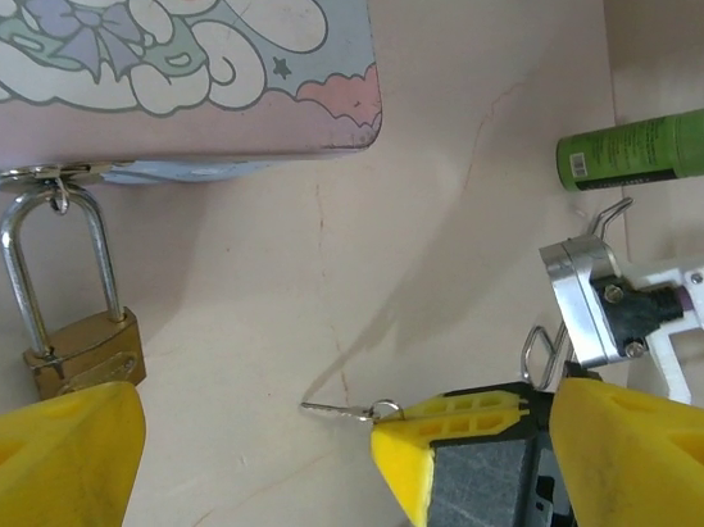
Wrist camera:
range to the cartoon box near (x=145, y=27) from gripper tips - 8.6 cm
gripper approach offset of the padlock near (x=83, y=355) - 3.8 cm
sideways alignment to the padlock near (x=83, y=355) - 7.3 cm left
